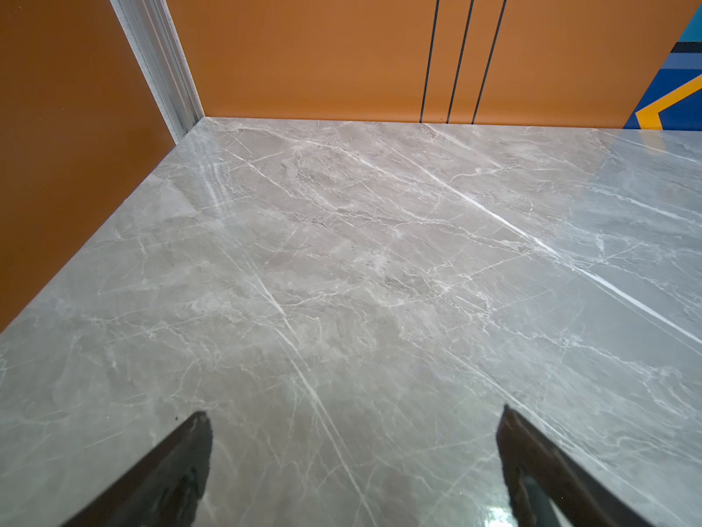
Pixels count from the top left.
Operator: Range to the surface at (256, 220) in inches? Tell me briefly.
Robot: It's roughly 10.5 inches from the lens.
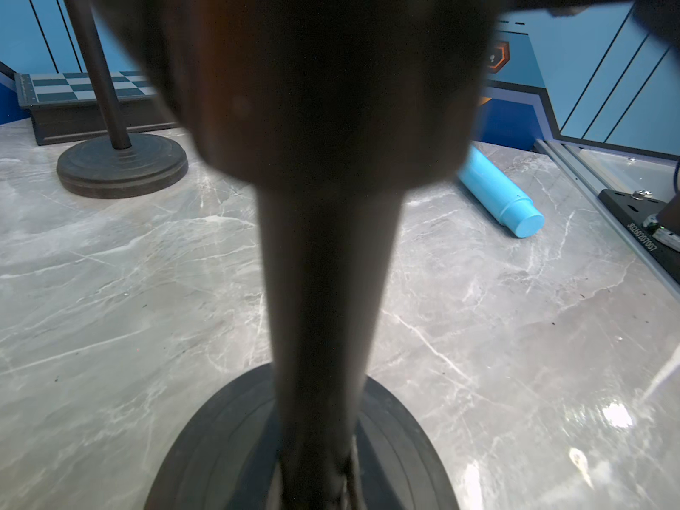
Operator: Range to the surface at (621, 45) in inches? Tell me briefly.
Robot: It's roughly 18.2 inches from the lens.
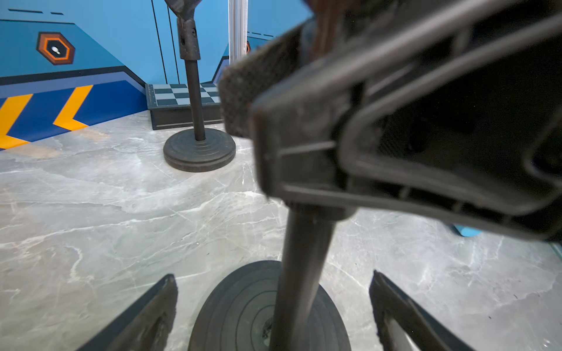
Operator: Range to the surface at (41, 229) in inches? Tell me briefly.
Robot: It's roughly 7.6 inches from the lens.
